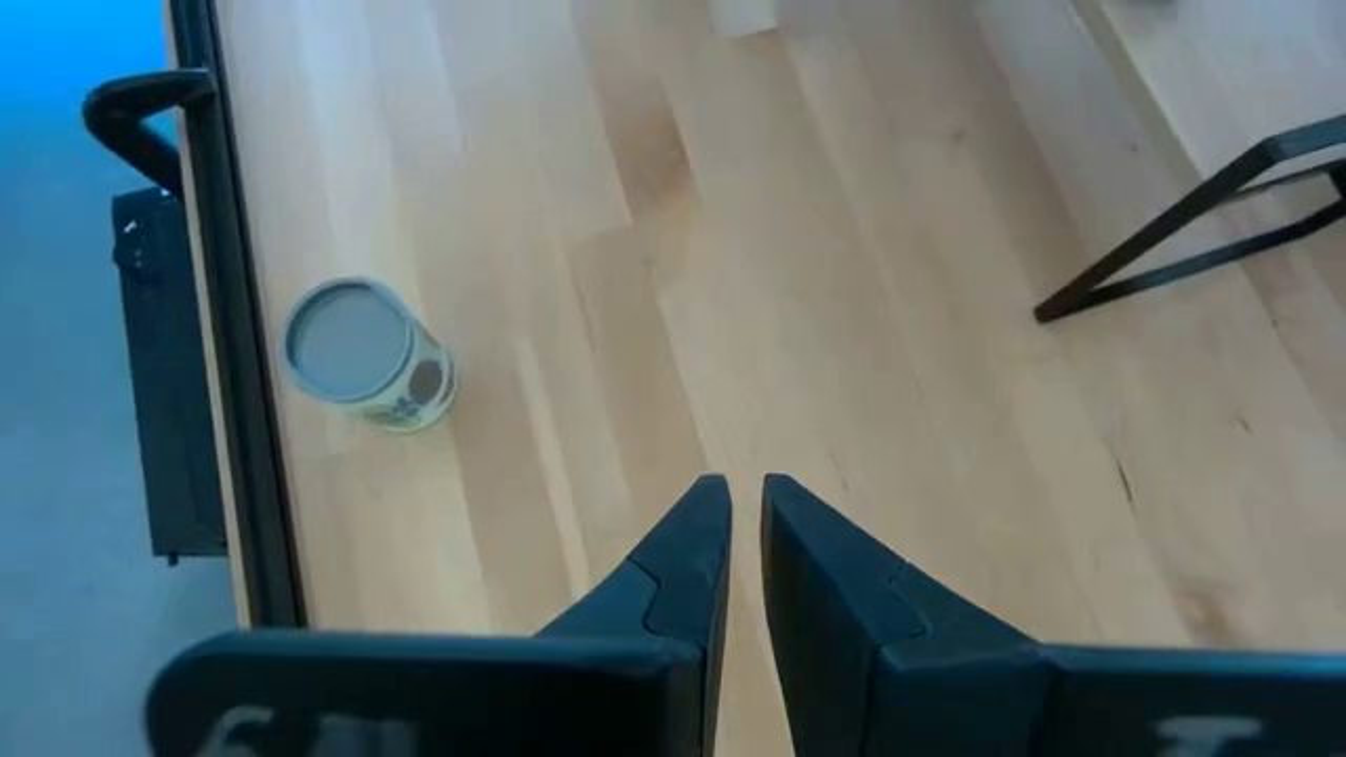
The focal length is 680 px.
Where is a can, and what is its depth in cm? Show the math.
Pixel: (371, 366)
Opposite edges: (303, 297), (430, 423)
Size in the image = √((430 − 303)² + (423 − 297)²) = 179 px
Physical size ≈ 9.7 cm
Depth = focal length × physical size / size in the image = 680 × 9.7 / 179 = 36.8 cm
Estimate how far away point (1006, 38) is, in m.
0.49
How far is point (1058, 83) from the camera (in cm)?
48.2
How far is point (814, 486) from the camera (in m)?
0.41
